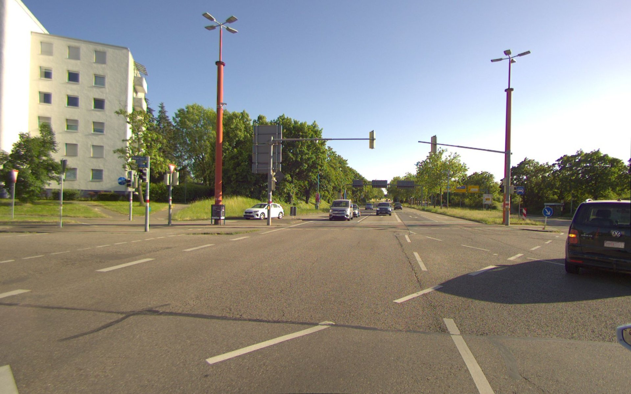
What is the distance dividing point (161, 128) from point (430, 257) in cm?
6821

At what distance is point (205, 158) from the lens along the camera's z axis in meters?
72.0

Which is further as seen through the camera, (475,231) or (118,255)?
(475,231)

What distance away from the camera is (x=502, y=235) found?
14.2 m

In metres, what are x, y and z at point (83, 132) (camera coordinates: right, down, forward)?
(-28.04, -7.75, 38.74)

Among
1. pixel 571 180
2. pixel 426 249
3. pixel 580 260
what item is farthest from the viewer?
pixel 571 180

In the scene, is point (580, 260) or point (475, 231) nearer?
point (580, 260)

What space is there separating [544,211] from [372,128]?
12071 millimetres

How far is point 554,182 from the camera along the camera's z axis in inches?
2619

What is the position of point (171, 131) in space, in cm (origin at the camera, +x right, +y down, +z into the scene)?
(-3228, -1433, 7136)

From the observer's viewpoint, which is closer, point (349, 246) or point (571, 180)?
point (349, 246)

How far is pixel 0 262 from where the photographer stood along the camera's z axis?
275 inches

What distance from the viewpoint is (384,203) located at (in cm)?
4095

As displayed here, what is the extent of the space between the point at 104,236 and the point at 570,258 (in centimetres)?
1354

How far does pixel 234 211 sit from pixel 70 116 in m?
25.1

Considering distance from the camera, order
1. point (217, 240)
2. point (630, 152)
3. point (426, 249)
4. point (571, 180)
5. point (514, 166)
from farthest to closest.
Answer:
point (514, 166) > point (571, 180) > point (630, 152) > point (217, 240) > point (426, 249)

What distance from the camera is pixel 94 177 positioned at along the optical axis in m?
39.3

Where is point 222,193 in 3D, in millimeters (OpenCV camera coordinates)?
(-12793, -751, 43617)

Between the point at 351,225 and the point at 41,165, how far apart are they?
1055 inches

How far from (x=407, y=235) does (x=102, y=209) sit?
25.0m

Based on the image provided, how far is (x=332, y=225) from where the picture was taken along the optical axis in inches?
733

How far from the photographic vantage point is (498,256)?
8.63 meters

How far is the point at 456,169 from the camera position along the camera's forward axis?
61.5 metres
